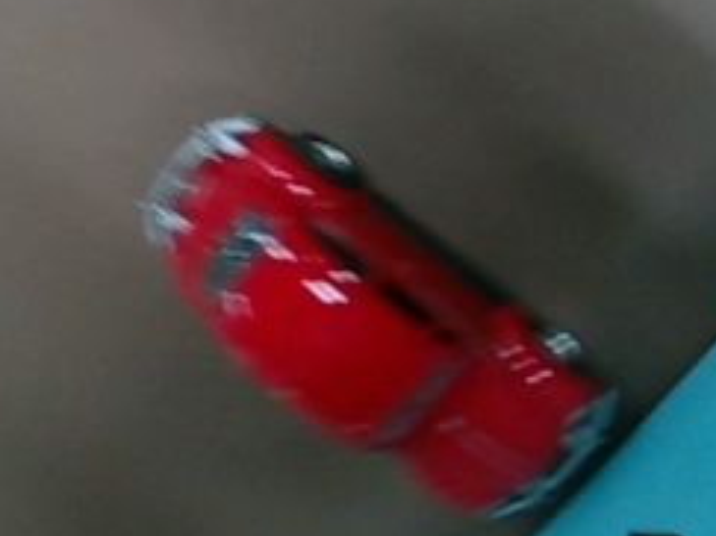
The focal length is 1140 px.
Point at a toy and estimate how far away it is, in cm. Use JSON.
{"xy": [375, 310], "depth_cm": 24.1}
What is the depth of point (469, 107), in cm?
26.4
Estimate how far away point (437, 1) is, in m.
0.259
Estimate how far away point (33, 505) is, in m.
0.311
